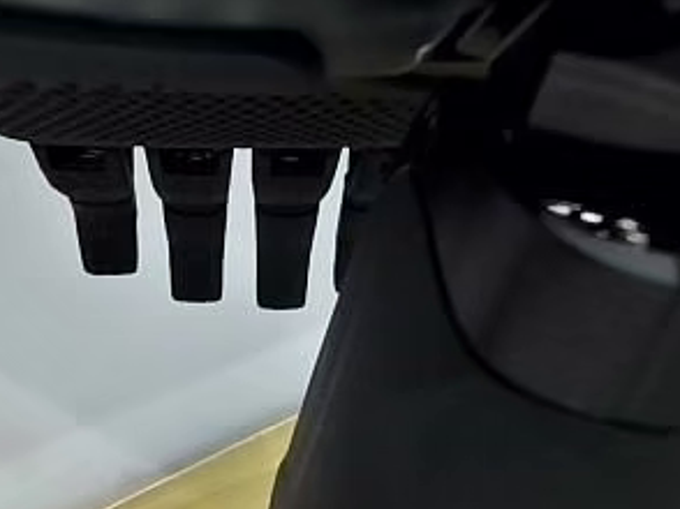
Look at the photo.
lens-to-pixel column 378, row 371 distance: 0.07 meters
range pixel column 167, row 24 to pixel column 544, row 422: 0.04 meters
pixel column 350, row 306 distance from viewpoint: 0.07 meters
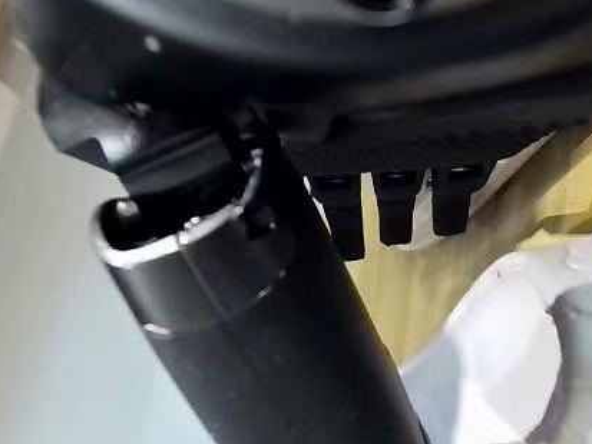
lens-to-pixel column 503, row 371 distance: 0.11 meters
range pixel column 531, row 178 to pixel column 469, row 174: 0.07 meters
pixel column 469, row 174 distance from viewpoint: 0.11 meters
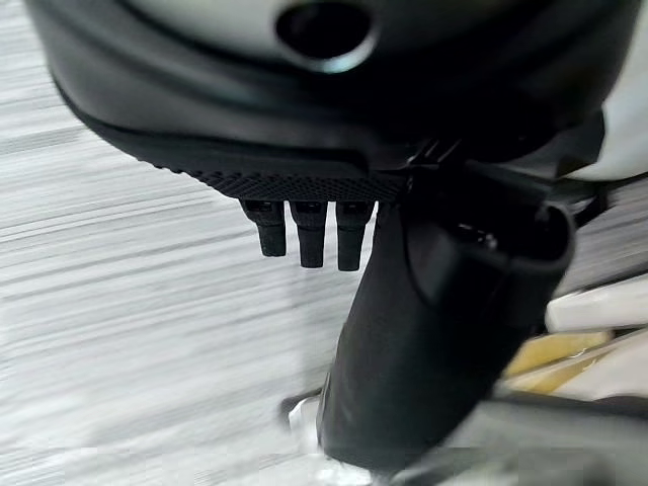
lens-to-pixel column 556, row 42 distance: 0.04 meters
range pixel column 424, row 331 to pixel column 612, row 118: 0.49 meters
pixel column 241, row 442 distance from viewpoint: 0.48 meters
